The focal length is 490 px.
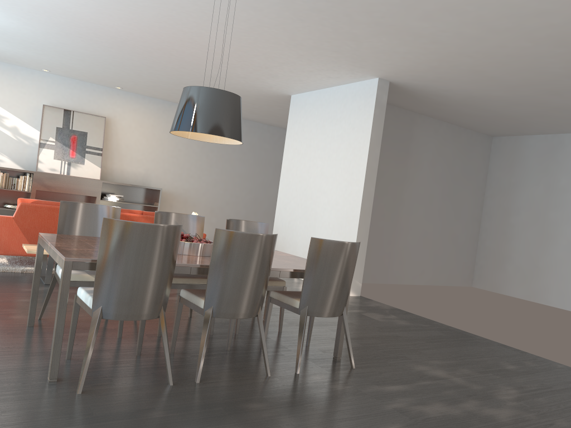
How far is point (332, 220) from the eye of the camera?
7566mm

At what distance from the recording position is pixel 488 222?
33.3 ft

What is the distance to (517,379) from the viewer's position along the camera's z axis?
4073mm

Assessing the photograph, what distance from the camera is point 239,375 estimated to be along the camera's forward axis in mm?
3309

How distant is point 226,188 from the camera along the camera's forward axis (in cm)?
1222

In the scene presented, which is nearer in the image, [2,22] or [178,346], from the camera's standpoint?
[178,346]

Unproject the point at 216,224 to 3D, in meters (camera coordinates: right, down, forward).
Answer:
(-1.71, 0.36, 12.16)

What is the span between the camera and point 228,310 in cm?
322

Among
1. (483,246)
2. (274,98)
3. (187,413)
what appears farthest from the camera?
(483,246)

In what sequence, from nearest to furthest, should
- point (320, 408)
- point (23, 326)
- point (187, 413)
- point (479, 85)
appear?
point (187, 413), point (320, 408), point (23, 326), point (479, 85)

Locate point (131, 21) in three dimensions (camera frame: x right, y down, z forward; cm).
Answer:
(-189, -231, 606)

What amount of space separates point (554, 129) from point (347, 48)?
4928 mm

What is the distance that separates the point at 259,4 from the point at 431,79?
9.51 feet

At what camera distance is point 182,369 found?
328cm

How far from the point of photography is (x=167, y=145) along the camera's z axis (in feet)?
37.2

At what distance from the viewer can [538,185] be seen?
9.35 metres

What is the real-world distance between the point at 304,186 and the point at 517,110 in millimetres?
3592

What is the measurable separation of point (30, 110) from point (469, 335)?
8.93 meters

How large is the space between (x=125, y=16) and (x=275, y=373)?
4.62 meters

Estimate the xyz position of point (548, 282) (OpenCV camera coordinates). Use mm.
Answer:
(4787, 1320, 8985)

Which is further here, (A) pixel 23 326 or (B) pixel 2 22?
(B) pixel 2 22

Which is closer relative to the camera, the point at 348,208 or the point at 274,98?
the point at 348,208

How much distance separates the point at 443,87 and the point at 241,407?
5.73m
